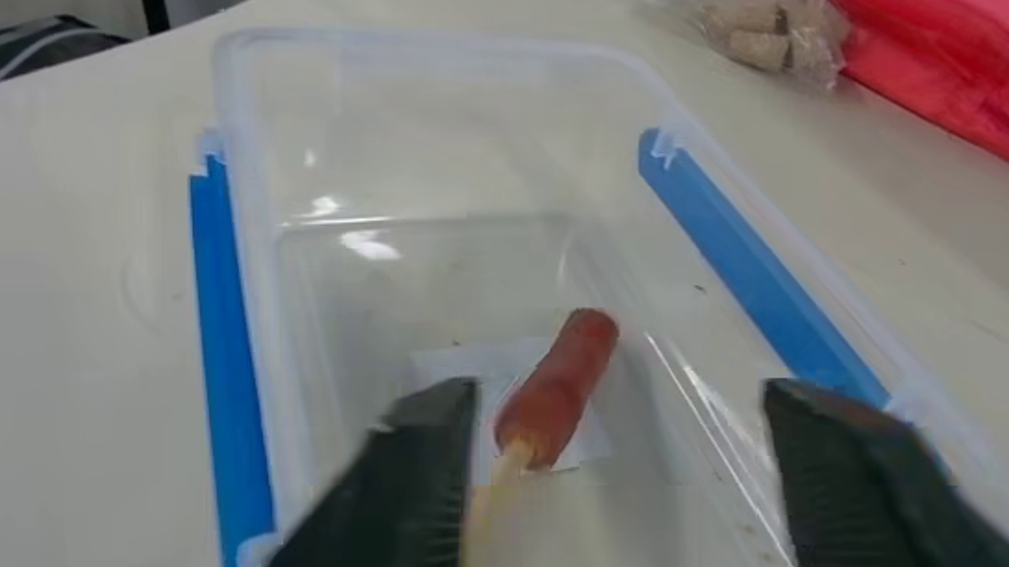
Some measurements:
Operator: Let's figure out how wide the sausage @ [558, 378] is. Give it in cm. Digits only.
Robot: 1.8
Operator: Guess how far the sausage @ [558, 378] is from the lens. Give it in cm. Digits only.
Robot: 20.7
